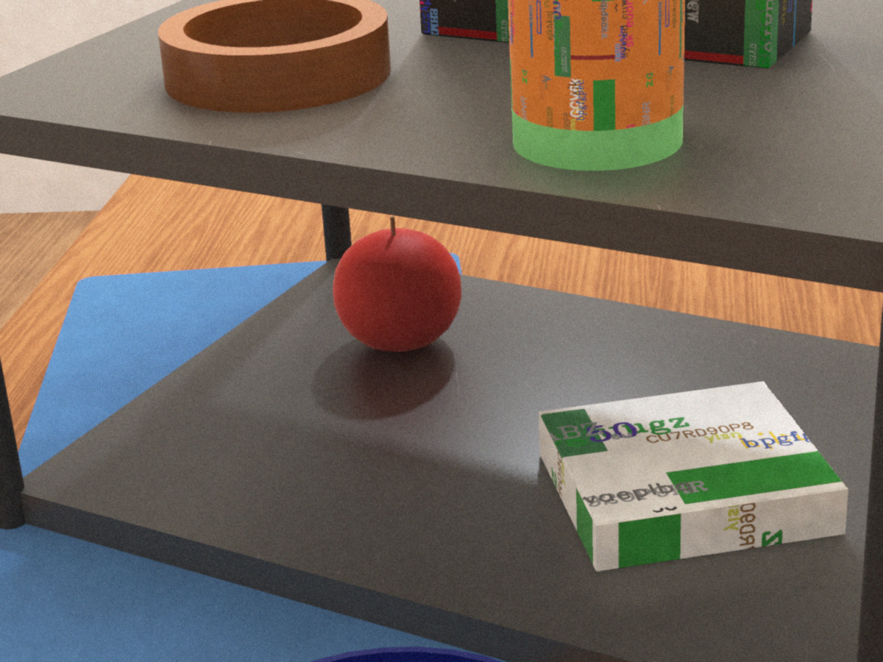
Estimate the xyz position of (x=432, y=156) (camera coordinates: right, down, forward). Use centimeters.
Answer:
(-0.3, -6.5, 61.4)

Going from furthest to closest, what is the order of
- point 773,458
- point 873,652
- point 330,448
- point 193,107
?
1. point 330,448
2. point 773,458
3. point 193,107
4. point 873,652

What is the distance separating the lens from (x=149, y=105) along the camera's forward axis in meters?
0.687

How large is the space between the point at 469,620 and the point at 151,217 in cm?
55.1

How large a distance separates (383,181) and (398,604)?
0.190 meters

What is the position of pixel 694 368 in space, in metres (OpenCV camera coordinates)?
(0.131, 0.020, 0.860)

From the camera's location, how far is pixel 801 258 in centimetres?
53.8

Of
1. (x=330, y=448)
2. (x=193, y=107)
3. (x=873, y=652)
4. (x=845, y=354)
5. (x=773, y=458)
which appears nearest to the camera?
(x=873, y=652)

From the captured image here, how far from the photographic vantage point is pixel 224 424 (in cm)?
83.1

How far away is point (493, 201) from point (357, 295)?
11.19 inches

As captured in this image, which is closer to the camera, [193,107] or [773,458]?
[193,107]

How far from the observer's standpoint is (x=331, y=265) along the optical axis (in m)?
1.005

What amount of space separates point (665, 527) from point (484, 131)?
0.611ft

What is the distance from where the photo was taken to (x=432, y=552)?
0.718 metres

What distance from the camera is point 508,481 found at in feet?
2.521

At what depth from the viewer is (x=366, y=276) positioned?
860 mm

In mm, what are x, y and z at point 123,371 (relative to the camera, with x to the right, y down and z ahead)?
(-178, 23, 928)

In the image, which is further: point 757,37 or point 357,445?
point 357,445

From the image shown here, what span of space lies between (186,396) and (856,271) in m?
0.426

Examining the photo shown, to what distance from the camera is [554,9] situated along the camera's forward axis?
571mm

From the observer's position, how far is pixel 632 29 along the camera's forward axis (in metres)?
0.571

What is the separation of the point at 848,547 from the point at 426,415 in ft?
0.736
